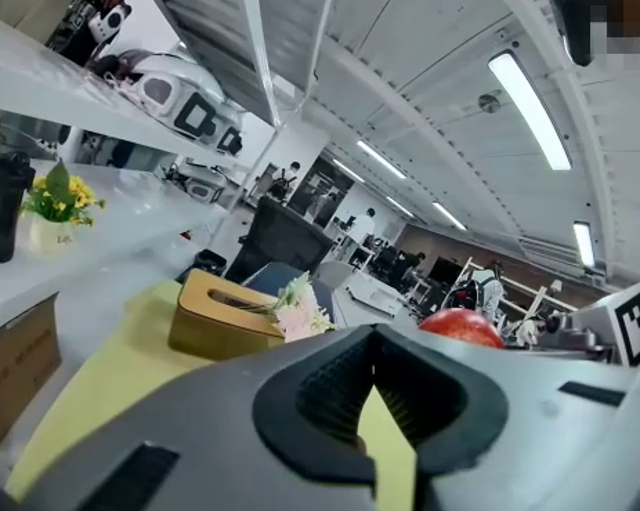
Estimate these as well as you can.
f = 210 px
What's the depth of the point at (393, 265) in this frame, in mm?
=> Approx. 4533 mm.
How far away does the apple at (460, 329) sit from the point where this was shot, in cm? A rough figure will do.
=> Approx. 12 cm.
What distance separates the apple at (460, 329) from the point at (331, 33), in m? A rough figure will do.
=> Approx. 3.17 m.
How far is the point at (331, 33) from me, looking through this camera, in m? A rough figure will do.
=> Approx. 1.72 m.
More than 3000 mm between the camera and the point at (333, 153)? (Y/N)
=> Y.
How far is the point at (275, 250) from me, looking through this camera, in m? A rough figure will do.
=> Approx. 1.26 m.
